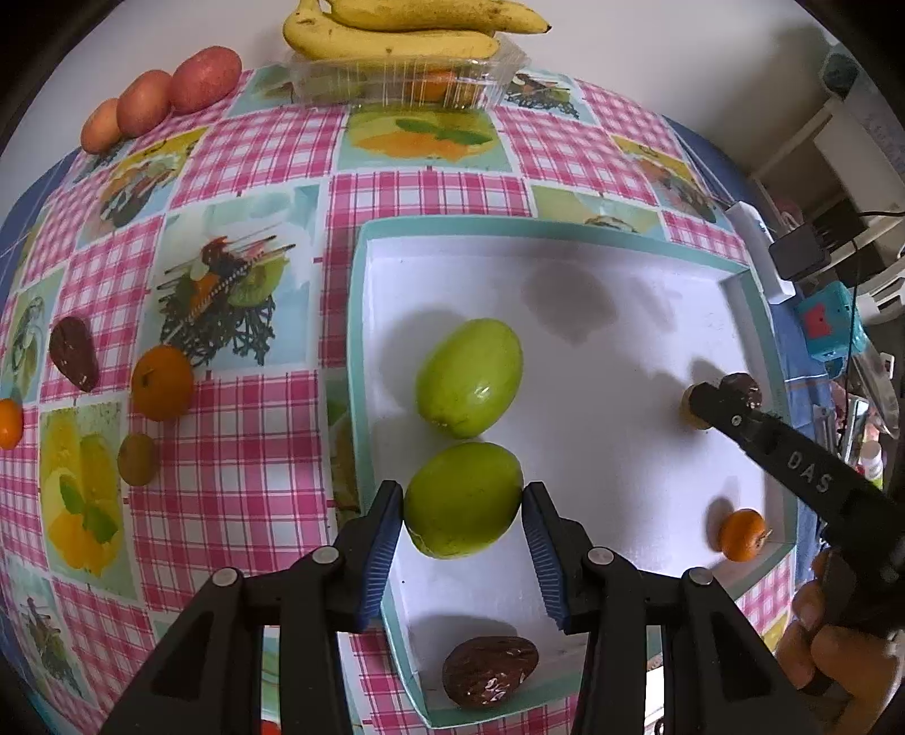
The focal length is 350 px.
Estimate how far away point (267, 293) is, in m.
0.157
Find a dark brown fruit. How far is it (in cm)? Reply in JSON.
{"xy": [488, 667], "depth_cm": 11.4}
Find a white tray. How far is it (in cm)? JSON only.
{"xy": [620, 320], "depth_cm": 18.7}
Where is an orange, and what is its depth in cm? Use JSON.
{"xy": [162, 376], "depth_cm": 11.3}
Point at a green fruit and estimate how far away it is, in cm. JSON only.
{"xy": [463, 498], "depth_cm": 10.5}
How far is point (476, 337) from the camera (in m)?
0.130
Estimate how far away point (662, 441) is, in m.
0.176
